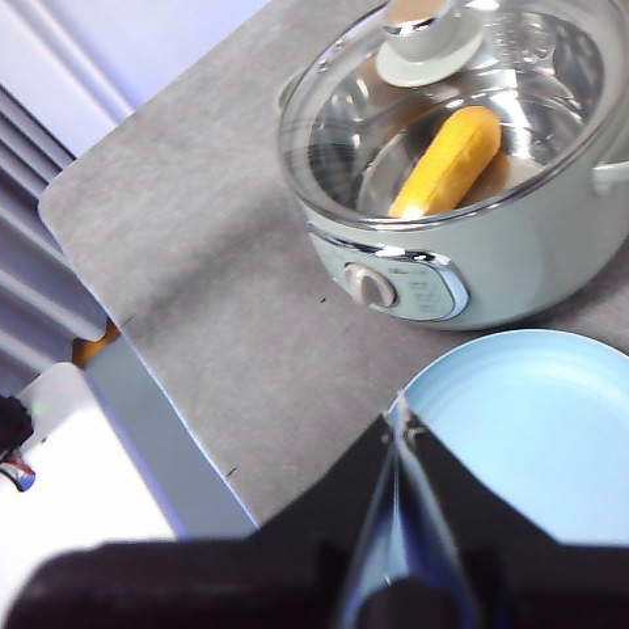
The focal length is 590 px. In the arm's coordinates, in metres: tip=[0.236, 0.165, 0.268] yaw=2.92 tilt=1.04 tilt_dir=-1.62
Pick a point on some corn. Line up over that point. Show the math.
Corn: pixel (464, 144)
Where the gripper would land: (521, 627)
Error right in the image ≈ 0.005 m, ignoring height (the point only appears left of the landing spot because of the viewpoint)
Error up in the image ≈ 0.299 m
Image right, in the arm's axes = (cos(yaw), sin(yaw)) = (cos(2.92), sin(2.92)) = (-0.976, 0.220)
Image up, in the arm's axes = (-sin(yaw), cos(yaw)) = (-0.220, -0.976)
Move = error right * image right + error up * image up = 0.005 * (-0.976, 0.220) + 0.299 * (-0.220, -0.976) = (-0.071, -0.291) m
Goal = tip + move = (0.236, 0.165) + (-0.071, -0.291) = (0.165, -0.126) m
Length of the move = sqrt((-0.071)^2 + (-0.291)^2) = 0.300 m
Lined up already (within 0.02 m)? 0.300 >= 0.02, so no
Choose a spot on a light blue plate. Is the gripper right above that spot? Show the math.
Light blue plate: pixel (552, 416)
Where the gripper would land: (521, 627)
Error right in the image ≈ 0.036 m
Error up in the image ≈ 0.118 m
Image right, in the arm's axes = (cos(yaw), sin(yaw)) = (cos(2.92), sin(2.92)) = (-0.976, 0.220)
Image up, in the arm's axes = (-sin(yaw), cos(yaw)) = (-0.220, -0.976)
Move = error right * image right + error up * image up = 0.036 * (-0.976, 0.220) + 0.118 * (-0.220, -0.976) = (-0.061, -0.107) m
Goal = tip + move = (0.236, 0.165) + (-0.061, -0.107) = (0.175, 0.058) m
Length of the move = sqrt((-0.061)^2 + (-0.107)^2) = 0.123 m
Lined up (within 0.02 m)? 0.123 >= 0.02, so no
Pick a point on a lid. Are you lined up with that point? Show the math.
Lid: pixel (543, 62)
Where the gripper would land: (521, 627)
Error right in the image ≈ 0.070 m
Error up in the image ≈ 0.346 m
Image right, in the arm's axes = (cos(yaw), sin(yaw)) = (cos(2.92), sin(2.92)) = (-0.976, 0.220)
Image up, in the arm's axes = (-sin(yaw), cos(yaw)) = (-0.220, -0.976)
Move = error right * image right + error up * image up = 0.070 * (-0.976, 0.220) + 0.346 * (-0.220, -0.976) = (-0.144, -0.322) m
Goal = tip + move = (0.236, 0.165) + (-0.144, -0.322) = (0.092, -0.157) m
Length of the move = sqrt((-0.144)^2 + (-0.322)^2) = 0.353 m
Lined up (within 0.02 m)? 0.353 >= 0.02, so no
